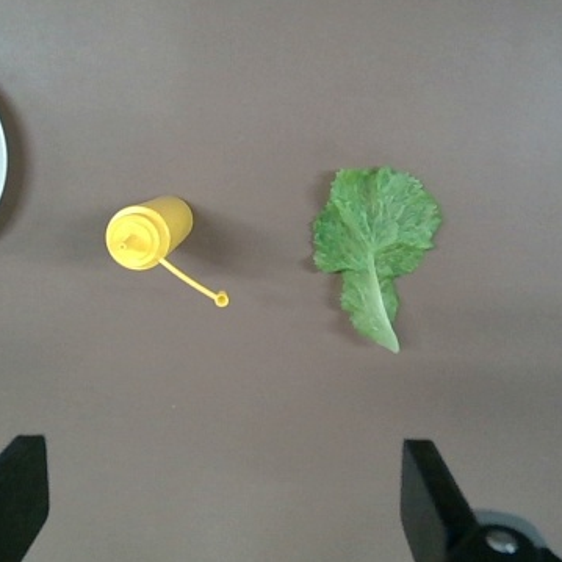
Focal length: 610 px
Operator: Suppose the lens faces north horizontally: is the green lettuce leaf more to the east or west of the image centre?
Robot: east
Operator: Numbering the items starting from the image's left edge, which gets number 1, the green lettuce leaf or the yellow squeeze bottle at (149, 235)?
Robot: the yellow squeeze bottle
Operator: In the camera's view, shifting the gripper which way, right or left, would narrow the sideways gap to the yellow squeeze bottle at (149, 235)?
Robot: left
